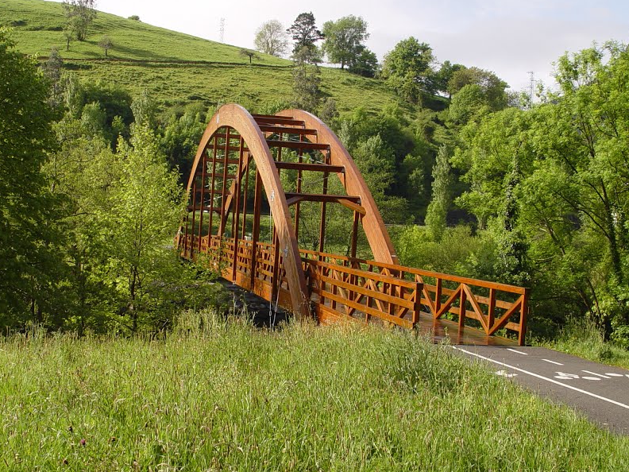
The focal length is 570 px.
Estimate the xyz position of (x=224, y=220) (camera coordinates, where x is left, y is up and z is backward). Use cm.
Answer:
(349, 60, -2240)

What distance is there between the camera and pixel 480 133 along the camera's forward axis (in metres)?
28.0

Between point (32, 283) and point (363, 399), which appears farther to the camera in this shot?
point (32, 283)

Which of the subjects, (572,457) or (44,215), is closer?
(572,457)

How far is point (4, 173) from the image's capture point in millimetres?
14594

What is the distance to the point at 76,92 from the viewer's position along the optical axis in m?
69.5

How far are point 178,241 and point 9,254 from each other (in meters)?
10.3

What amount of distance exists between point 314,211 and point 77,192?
17479 millimetres

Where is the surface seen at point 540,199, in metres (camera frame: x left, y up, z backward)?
(-8.59, 1.40, -21.45)

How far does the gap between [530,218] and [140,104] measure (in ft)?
196

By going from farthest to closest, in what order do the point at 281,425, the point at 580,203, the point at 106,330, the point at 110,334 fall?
the point at 580,203, the point at 106,330, the point at 110,334, the point at 281,425

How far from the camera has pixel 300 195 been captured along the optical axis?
1488 centimetres

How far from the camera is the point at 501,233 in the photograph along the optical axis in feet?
80.1

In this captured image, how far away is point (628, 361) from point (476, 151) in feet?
64.1

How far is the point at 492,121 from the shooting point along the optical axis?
27474mm

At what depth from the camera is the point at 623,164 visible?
64.0 feet

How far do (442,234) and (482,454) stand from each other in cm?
3854

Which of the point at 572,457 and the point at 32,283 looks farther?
the point at 32,283

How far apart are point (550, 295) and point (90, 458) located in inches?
969

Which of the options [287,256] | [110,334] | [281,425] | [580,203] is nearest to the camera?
[281,425]

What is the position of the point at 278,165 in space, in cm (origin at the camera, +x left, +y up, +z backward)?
(98, 192, -1571)

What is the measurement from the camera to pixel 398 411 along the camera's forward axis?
4.40 meters

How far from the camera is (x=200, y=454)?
3482mm
